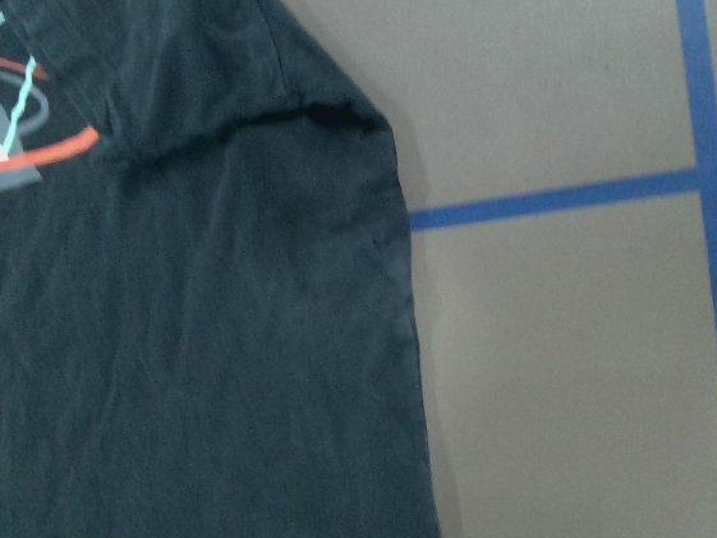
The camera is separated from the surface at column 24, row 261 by 34.2 centimeters.
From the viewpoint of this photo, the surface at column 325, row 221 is 28.2 centimeters away.
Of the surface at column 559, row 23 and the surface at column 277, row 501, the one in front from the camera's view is the surface at column 559, row 23.
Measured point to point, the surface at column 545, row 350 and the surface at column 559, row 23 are 14.1 centimeters apart.
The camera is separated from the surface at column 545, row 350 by 25.6 centimeters.
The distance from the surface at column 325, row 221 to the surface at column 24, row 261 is 18.4 centimeters.
